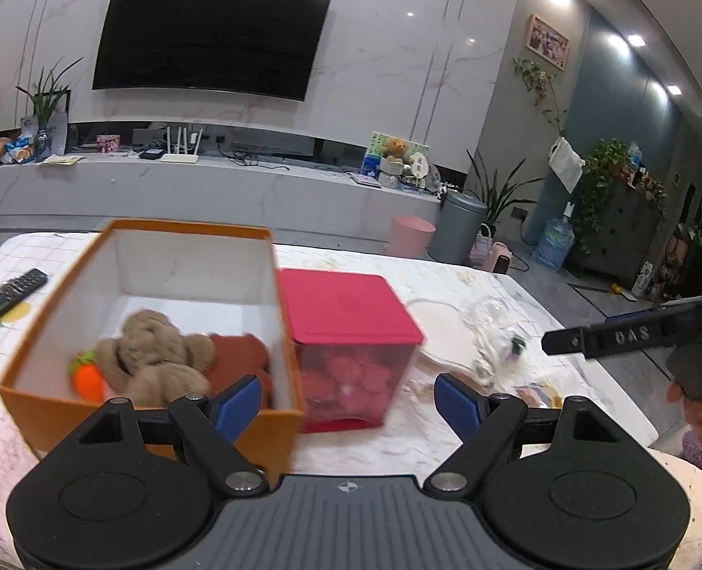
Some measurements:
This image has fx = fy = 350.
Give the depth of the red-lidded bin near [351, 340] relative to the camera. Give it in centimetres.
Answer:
~27.1cm
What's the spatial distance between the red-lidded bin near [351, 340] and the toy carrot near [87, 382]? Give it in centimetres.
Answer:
~23.8cm
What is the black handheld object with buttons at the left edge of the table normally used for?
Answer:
Controlling a device remotely
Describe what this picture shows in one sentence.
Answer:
A black gripper with blue pads faces a table holding an open box of soft toys and a red-lidded container, in a living room with a wall-mounted screen and potted plants.
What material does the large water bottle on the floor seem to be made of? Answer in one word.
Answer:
Plastic
